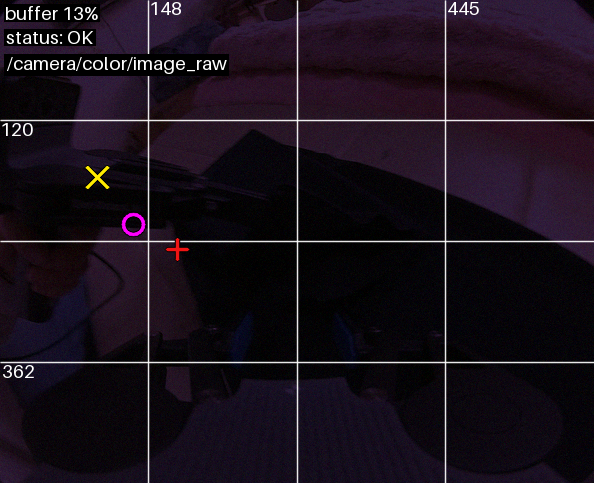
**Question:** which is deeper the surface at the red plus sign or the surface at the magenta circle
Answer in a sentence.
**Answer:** I'd go with the surface at the red plus sign.

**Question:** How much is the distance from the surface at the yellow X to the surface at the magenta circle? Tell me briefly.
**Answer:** Somewhere around 0.031 meters.

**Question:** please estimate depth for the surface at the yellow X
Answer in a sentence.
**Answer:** The surface at the yellow X sits about 0.107 meters away.

